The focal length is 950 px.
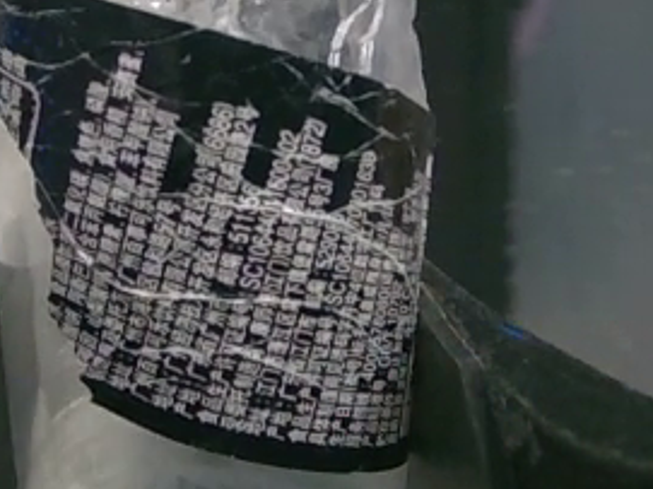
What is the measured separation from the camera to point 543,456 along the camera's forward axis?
0.245 ft

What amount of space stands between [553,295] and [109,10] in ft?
1.088

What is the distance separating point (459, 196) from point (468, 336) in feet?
0.928

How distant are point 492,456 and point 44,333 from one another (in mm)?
45

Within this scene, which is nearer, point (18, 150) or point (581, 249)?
point (18, 150)

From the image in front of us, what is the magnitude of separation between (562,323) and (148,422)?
319 millimetres

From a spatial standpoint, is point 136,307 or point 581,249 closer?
point 136,307

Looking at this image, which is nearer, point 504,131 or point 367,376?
point 367,376

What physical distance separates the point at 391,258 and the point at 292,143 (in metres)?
0.018

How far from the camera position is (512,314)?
0.382 meters

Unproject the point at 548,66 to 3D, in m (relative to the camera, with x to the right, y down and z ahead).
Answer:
(0.098, -0.080, 0.428)

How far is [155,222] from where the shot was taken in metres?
0.089

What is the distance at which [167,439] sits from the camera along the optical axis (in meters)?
0.095

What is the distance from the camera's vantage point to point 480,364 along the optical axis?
0.312 ft

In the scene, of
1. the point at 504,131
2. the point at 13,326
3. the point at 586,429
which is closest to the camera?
the point at 586,429

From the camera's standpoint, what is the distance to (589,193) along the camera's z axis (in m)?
0.420

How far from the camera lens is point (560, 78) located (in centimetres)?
42.9

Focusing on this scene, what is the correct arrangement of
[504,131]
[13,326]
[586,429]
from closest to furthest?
[586,429] → [13,326] → [504,131]

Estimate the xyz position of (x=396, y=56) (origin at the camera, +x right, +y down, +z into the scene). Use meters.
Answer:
(0.007, -0.020, 0.098)

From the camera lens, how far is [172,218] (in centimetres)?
8.9

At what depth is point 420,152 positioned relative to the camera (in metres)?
0.104

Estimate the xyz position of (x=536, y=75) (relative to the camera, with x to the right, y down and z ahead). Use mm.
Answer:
(91, -74, 422)
